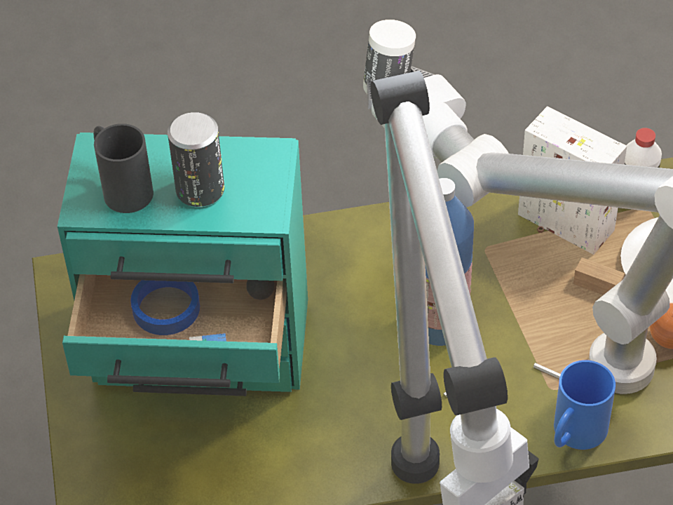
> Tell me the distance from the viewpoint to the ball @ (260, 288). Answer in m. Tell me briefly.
I'd say 2.5 m.
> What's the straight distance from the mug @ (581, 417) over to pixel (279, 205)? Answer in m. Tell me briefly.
Looks like 0.5 m.
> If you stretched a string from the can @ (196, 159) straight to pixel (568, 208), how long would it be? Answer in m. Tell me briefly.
Roughly 0.7 m.
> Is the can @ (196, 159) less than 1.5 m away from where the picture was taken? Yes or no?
no
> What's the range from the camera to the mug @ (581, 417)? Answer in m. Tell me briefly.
The depth is 2.5 m.
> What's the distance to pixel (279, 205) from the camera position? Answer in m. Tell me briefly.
About 2.4 m from the camera.
